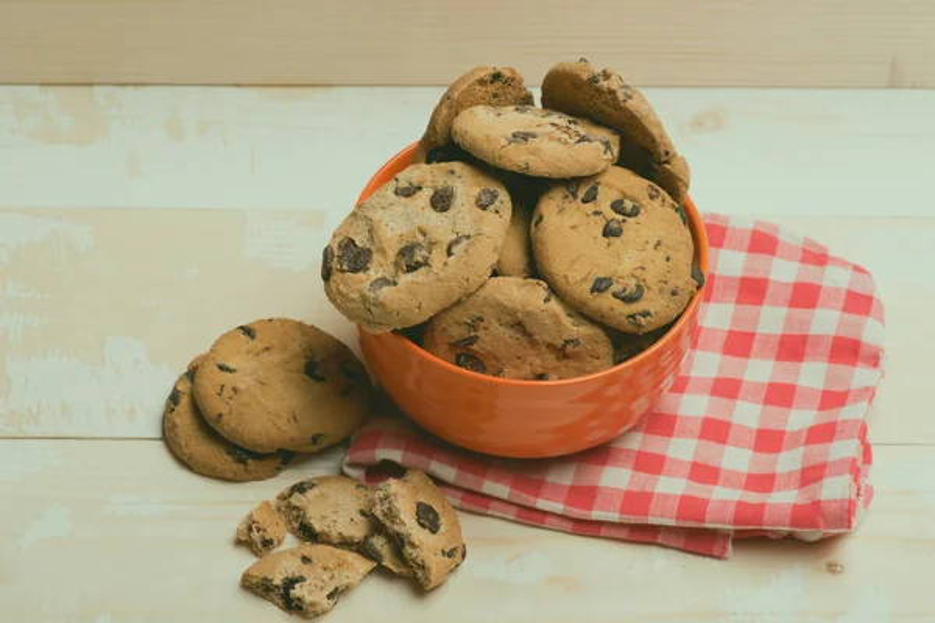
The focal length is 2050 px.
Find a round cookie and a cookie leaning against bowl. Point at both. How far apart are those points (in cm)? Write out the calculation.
Round cookie: at (416, 245), depth ≈ 71.9 cm
Cookie leaning against bowl: at (518, 334), depth ≈ 72.0 cm
Offset across the image ≈ 4.7 cm
Depth offset = 72.0 - 71.9 = 0.1 cm
Straight-line distance = sqrt(offset across the image^2 + depth offset^2) = sqrt(4.7^2 + 0.1^2) = 4.7 cm
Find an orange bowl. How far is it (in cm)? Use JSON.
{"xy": [529, 399], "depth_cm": 73.0}
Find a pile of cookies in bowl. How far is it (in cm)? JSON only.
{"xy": [524, 231], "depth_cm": 74.5}
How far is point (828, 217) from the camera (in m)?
0.894
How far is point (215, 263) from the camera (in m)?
0.862
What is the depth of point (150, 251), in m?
0.869
